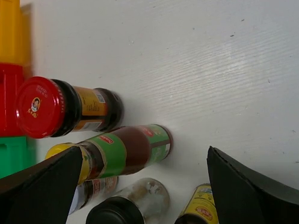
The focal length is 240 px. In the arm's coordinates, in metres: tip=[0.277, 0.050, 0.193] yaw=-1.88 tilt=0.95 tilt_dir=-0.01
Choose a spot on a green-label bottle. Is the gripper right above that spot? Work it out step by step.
Green-label bottle: at (124, 149)
Where the gripper would land: (201, 137)
Offset right in the picture: about -0.046 m
Offset up in the picture: about -0.005 m
Picture right, in the arm's axes = (cos(yaw), sin(yaw)) = (cos(-1.88), sin(-1.88)) = (-0.304, -0.953)
Picture up, in the arm's axes = (-sin(yaw), cos(yaw)) = (0.953, -0.304)
Move = offset right * picture right + offset up * picture up = -0.046 * (-0.304, -0.953) + (-0.005) * (0.953, -0.304) = (0.009, 0.045) m
Goal = tip + move = (0.277, 0.050) + (0.009, 0.045) = (0.286, 0.095) m
Distance to move = sqrt(0.009^2 + 0.045^2) = 0.046 m
Lined up (within 0.02 m)? 0.046 >= 0.02, so no
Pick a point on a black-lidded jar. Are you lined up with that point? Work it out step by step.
Black-lidded jar: at (121, 219)
Where the gripper would land: (201, 137)
Offset right in the picture: about -0.059 m
Offset up in the picture: about -0.079 m
Picture right, in the arm's axes = (cos(yaw), sin(yaw)) = (cos(-1.88), sin(-1.88)) = (-0.304, -0.953)
Picture up, in the arm's axes = (-sin(yaw), cos(yaw)) = (0.953, -0.304)
Move = offset right * picture right + offset up * picture up = -0.059 * (-0.304, -0.953) + (-0.079) * (0.953, -0.304) = (-0.057, 0.080) m
Goal = tip + move = (0.277, 0.050) + (-0.057, 0.080) = (0.220, 0.130) m
Distance to move = sqrt((-0.057)^2 + 0.080^2) = 0.098 m
Lined up (within 0.02 m)? 0.098 >= 0.02, so no
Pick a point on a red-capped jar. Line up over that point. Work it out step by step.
Red-capped jar: at (52, 106)
Where the gripper would land: (201, 137)
Offset right in the picture: about -0.124 m
Offset up in the picture: about 0.035 m
Picture right, in the arm's axes = (cos(yaw), sin(yaw)) = (cos(-1.88), sin(-1.88)) = (-0.304, -0.953)
Picture up, in the arm's axes = (-sin(yaw), cos(yaw)) = (0.953, -0.304)
Move = offset right * picture right + offset up * picture up = -0.124 * (-0.304, -0.953) + 0.035 * (0.953, -0.304) = (0.071, 0.108) m
Goal = tip + move = (0.277, 0.050) + (0.071, 0.108) = (0.348, 0.158) m
Distance to move = sqrt(0.071^2 + 0.108^2) = 0.129 m
Lined up already (within 0.02 m)? 0.129 >= 0.02, so no
